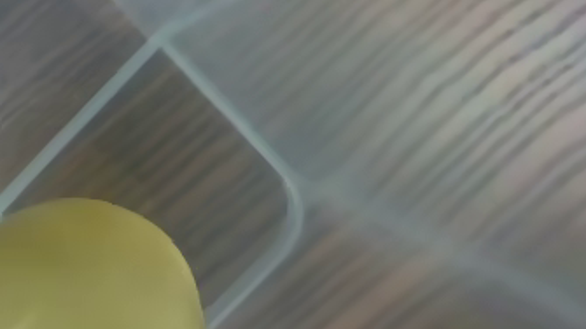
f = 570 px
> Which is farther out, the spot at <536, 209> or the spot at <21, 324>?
The spot at <536, 209>.
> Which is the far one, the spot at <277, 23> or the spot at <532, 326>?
The spot at <532, 326>.
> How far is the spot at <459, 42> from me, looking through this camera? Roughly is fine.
Roughly 19 cm.
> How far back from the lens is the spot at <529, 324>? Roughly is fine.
Roughly 24 cm.
